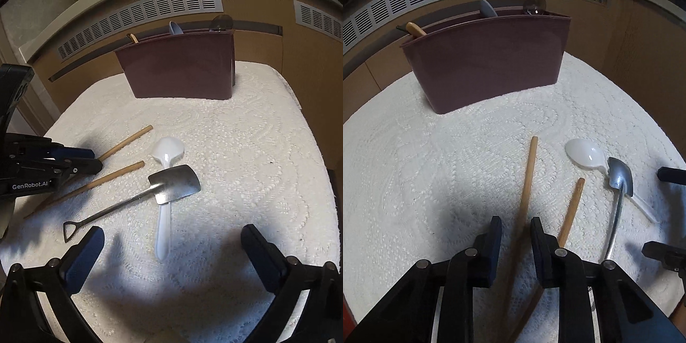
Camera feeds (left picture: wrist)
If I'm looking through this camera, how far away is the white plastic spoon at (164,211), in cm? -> 13.3 cm.
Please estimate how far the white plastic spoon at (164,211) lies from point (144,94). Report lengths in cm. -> 22.2 cm.
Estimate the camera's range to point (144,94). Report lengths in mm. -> 266 mm.
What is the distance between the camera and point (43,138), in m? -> 0.156 m.
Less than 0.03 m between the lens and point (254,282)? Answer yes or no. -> No.
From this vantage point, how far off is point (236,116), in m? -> 0.188 m.
